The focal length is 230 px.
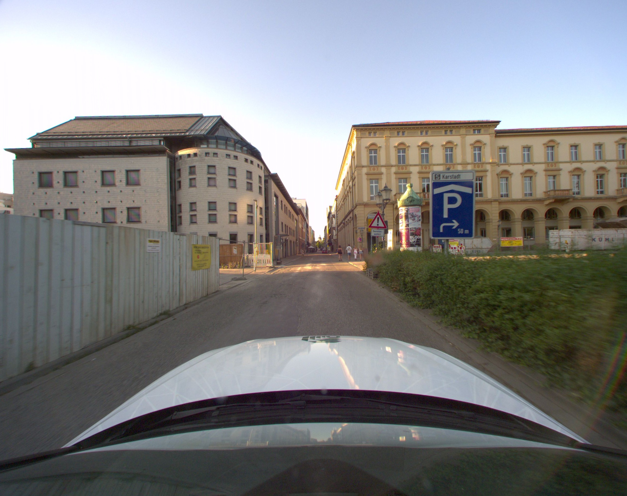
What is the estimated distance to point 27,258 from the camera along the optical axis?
3.06 m

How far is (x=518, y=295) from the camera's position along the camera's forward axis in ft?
8.69

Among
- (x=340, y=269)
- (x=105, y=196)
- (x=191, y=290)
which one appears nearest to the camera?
(x=191, y=290)

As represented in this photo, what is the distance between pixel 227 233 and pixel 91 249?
67.7ft

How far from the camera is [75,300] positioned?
3644 millimetres

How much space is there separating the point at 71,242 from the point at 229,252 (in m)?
16.6

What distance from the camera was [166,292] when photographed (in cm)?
585

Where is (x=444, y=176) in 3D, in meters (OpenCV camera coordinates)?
(3.01, -1.64, 5.60)

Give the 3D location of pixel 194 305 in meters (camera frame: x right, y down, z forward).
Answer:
(-3.55, 1.65, 6.73)

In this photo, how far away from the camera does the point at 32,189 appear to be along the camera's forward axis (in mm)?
22830

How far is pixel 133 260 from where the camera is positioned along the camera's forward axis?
4.79 m

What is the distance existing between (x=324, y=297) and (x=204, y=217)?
19.9 m

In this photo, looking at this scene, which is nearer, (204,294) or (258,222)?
(204,294)

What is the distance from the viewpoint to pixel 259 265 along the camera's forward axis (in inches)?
781

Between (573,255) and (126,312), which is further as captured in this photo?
(126,312)

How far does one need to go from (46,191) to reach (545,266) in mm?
35752

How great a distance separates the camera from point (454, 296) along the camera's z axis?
401cm

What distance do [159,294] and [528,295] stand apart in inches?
267

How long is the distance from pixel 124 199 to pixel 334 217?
56.8 metres

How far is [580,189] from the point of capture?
32.2m

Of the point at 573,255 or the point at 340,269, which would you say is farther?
the point at 340,269

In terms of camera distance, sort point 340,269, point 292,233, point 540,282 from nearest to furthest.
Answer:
1. point 540,282
2. point 340,269
3. point 292,233

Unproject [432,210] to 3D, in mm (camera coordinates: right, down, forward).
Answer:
(2756, -856, 5622)
